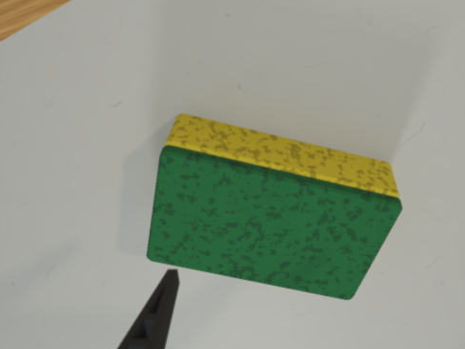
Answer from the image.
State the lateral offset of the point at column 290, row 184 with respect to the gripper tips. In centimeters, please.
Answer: left 1.0
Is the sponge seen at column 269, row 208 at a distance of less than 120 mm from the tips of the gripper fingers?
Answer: Yes.
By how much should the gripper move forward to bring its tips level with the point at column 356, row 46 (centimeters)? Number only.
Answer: 7.9
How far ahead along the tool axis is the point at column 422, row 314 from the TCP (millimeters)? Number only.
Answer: 84
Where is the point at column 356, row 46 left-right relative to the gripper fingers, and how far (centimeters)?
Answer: right 1.6
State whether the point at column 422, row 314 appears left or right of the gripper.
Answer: right
